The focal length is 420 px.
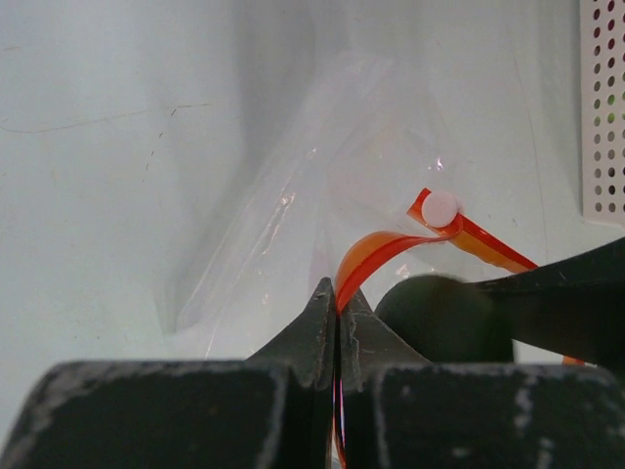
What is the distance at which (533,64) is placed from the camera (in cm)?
35.5

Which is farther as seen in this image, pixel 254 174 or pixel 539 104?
pixel 539 104

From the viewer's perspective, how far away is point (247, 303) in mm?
344

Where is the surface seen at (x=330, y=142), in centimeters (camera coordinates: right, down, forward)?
(1.5, -7.5, 34.1)

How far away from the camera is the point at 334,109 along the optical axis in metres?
0.339

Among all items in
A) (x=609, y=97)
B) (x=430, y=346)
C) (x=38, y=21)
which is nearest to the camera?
(x=430, y=346)

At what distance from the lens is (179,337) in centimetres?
34.0

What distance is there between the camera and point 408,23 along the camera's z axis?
1.114ft

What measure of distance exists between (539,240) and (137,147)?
350mm

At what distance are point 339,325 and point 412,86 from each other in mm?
292

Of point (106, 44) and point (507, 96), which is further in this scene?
point (507, 96)

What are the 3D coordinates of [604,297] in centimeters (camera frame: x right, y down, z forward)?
(10.2, 2.2, 13.8)

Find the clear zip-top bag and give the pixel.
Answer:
(318, 147)

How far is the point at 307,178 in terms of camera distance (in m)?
0.341

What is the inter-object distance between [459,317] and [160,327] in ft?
0.826

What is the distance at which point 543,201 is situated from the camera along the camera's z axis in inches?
14.46

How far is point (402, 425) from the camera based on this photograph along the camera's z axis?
1.22 inches

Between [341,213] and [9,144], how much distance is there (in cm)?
24.6
